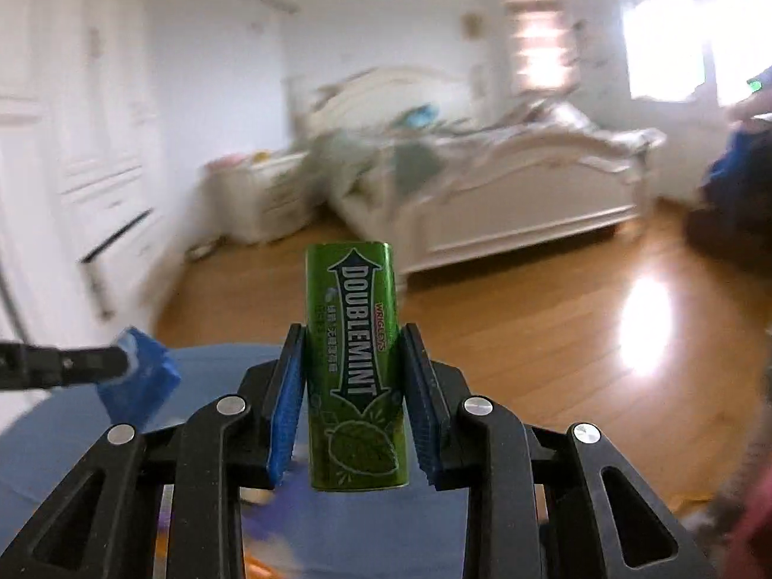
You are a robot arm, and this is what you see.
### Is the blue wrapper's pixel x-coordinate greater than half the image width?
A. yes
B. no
B. no

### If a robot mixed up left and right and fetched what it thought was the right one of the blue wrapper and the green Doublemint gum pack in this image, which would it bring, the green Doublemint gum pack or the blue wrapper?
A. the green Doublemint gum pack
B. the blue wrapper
B. the blue wrapper

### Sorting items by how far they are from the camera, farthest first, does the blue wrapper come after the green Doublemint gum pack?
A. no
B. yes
A. no

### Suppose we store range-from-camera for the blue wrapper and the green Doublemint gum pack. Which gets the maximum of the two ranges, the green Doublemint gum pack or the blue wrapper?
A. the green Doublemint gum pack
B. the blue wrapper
B. the blue wrapper

